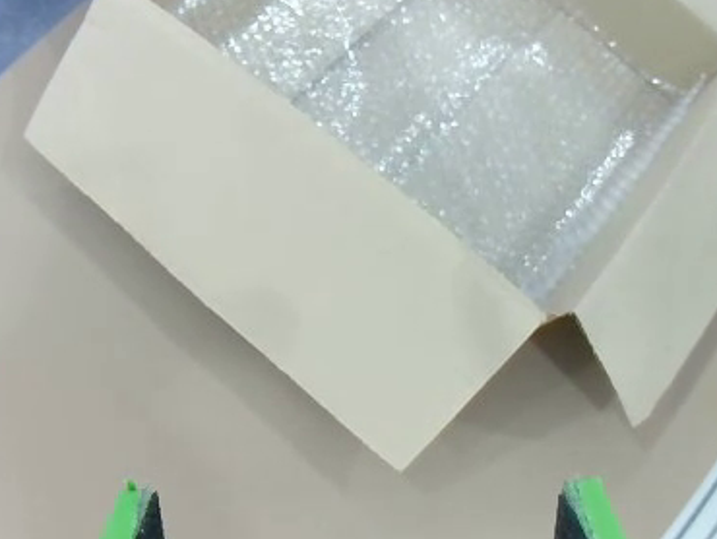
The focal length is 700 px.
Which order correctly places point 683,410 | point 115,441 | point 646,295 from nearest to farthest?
1. point 646,295
2. point 115,441
3. point 683,410

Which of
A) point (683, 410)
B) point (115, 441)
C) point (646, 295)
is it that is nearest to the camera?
point (646, 295)

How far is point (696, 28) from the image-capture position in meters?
0.45

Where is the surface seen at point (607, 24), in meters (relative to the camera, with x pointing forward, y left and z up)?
(0.507, -0.196, 0.193)

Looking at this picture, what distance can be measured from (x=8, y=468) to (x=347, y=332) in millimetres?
250

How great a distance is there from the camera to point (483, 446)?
1.483ft

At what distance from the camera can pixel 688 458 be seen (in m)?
0.46

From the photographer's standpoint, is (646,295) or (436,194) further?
(436,194)

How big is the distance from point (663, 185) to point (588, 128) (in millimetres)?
125

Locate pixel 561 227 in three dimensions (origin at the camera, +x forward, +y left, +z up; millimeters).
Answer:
(476, -141, 30)

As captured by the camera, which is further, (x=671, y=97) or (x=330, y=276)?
(x=671, y=97)

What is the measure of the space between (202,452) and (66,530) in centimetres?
10.8

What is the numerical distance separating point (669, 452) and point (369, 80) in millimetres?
345

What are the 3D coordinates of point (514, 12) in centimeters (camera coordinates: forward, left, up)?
(52.5, -12.4, 20.4)

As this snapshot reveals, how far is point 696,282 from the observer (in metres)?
0.43

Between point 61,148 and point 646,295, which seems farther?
point 61,148

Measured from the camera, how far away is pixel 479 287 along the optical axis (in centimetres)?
37.6

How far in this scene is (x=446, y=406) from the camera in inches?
15.48

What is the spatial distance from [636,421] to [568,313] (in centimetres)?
11.3

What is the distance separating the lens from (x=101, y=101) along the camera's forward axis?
422 millimetres

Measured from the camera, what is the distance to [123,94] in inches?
16.41

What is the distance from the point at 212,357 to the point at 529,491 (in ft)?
0.76

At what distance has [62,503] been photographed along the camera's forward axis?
0.42m
